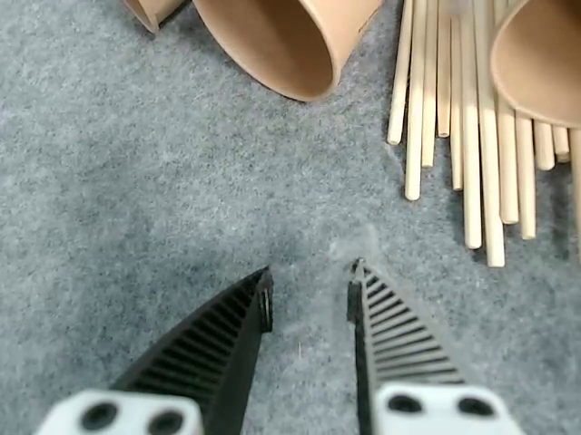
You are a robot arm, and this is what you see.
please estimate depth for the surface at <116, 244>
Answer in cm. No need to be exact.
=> Looks like 20 cm.
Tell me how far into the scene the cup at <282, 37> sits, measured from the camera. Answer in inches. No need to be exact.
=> Its depth is about 8 in.
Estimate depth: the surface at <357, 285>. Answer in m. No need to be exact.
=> Estimated at 0.11 m.
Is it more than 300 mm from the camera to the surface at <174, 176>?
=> no
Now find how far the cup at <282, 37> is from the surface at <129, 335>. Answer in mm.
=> ~155 mm
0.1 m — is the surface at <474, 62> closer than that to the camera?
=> no
